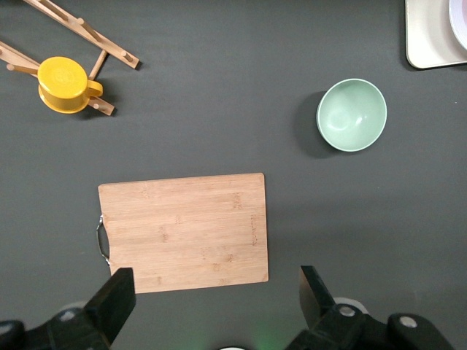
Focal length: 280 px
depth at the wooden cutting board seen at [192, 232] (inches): 23.0
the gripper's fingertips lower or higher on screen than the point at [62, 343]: higher
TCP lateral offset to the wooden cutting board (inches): 3.2 left
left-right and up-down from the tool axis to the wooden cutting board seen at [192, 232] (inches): 3.2 left, 3.5 down
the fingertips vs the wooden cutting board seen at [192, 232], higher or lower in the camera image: lower
